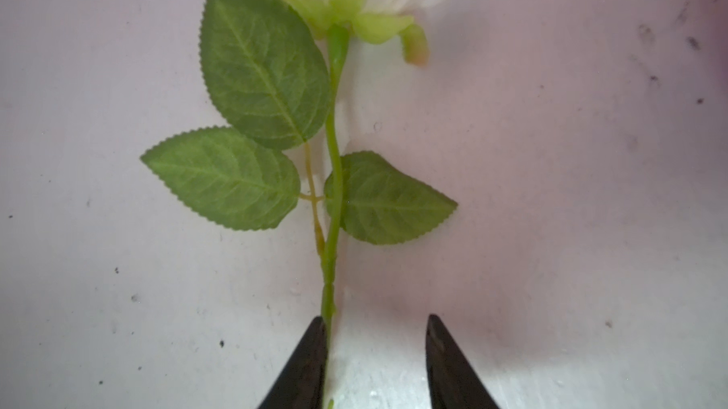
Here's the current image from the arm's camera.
the green stem seen at (339, 34) forward distance from tips along the approach axis = 4.5 cm
the green stem seen at (339, 34) up/down offset (gripper frame) = 8.7 cm up
the green stem seen at (339, 34) offset from gripper (L/R) = 1.0 cm to the left
